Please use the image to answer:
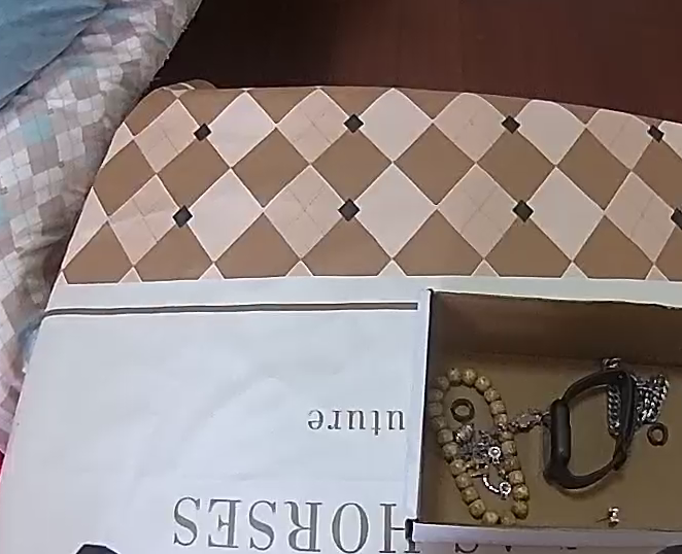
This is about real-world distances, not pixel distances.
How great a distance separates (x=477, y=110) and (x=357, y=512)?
32.0 cm

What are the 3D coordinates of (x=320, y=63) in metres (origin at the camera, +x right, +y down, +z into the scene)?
(-0.043, -0.423, 1.200)

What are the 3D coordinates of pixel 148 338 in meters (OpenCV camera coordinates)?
(-0.128, 0.038, 0.408)

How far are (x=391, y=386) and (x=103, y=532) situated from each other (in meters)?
0.20

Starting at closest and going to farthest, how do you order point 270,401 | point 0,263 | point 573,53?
point 270,401 → point 0,263 → point 573,53

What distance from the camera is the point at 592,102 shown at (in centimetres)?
110.4

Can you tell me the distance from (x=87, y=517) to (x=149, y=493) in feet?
0.15

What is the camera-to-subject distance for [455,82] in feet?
3.76

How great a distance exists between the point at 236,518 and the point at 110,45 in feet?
1.56

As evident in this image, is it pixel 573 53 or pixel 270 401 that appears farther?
pixel 573 53

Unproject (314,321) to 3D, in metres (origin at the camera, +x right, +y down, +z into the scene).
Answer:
(-0.017, 0.028, 0.403)

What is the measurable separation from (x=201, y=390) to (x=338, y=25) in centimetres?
106.6

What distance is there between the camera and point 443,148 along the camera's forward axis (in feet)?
1.53

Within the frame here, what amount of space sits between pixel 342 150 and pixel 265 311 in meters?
0.14

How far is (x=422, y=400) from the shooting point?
0.29 m

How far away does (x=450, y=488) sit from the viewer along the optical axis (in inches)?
13.27

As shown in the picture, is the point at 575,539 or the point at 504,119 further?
the point at 504,119

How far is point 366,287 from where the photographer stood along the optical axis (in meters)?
0.41

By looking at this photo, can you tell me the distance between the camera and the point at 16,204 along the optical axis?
468 mm

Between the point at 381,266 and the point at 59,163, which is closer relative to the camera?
the point at 381,266

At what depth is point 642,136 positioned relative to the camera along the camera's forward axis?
464 millimetres

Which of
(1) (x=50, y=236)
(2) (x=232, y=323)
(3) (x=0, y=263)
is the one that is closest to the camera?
(2) (x=232, y=323)

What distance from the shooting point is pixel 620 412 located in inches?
13.57
